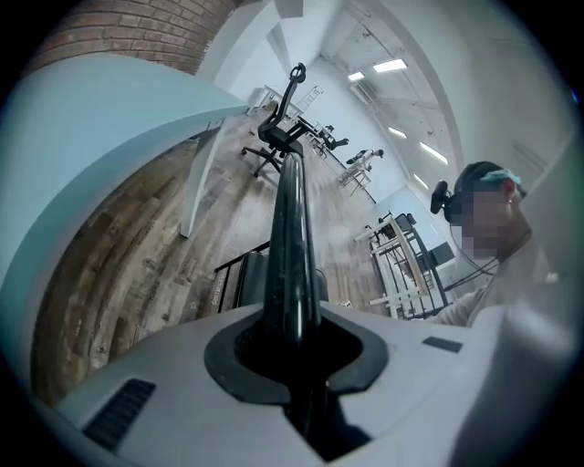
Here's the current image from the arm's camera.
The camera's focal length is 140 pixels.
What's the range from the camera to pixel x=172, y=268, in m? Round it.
about 0.59 m

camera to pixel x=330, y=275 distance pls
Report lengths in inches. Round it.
about 59 in

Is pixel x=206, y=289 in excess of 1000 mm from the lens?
nope

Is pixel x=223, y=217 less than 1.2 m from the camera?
yep

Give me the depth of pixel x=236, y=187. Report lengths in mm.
about 1214 mm

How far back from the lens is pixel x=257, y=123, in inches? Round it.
about 101 in

